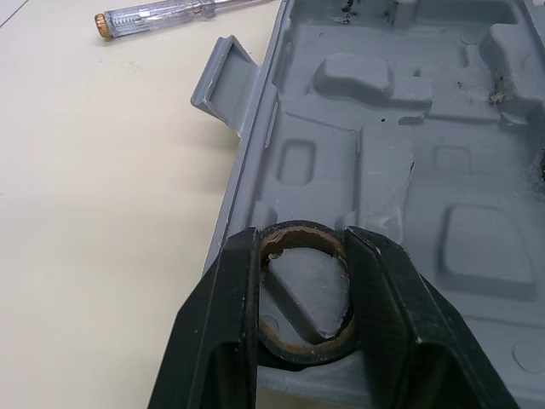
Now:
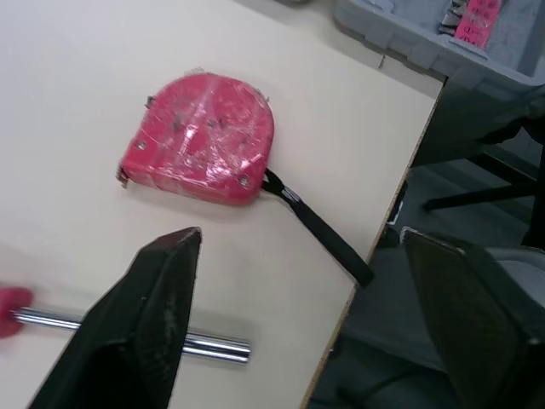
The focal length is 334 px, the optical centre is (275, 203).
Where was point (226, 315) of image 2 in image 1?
out of view
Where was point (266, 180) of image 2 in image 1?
out of view
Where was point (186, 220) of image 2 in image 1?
out of view
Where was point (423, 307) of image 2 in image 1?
on the gripper
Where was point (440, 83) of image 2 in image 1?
out of view
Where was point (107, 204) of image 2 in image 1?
out of view
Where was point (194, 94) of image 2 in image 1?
out of view
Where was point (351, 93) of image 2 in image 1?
out of view
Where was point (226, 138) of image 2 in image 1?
out of view
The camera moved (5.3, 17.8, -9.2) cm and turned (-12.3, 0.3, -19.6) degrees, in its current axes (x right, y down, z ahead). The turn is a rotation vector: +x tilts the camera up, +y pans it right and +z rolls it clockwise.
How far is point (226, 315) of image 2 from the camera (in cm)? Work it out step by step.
Match in image 1: out of view, so can't triangulate
Estimated depth ≈ 13.7 cm
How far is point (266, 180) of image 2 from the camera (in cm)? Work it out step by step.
Match in image 1: out of view, so can't triangulate
Estimated depth ≈ 15.6 cm
